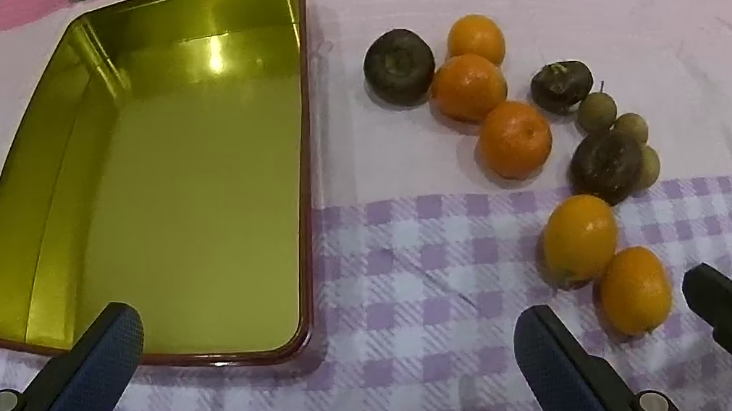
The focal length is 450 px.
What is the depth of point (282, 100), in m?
0.266
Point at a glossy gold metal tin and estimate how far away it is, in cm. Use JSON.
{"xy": [154, 181], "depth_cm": 24.5}
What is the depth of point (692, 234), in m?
0.185
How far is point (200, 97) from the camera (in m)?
0.276
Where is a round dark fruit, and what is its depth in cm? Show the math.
Pixel: (400, 61)
Edges: (374, 41), (426, 93)
Apparent span = sqrt((426 - 374)**2 + (93 - 41)**2) = 74 px
Physical span ~ 4.2 cm
Depth = focal length * physical span / apparent span = 450 * 4.2 / 74 = 25.5 cm
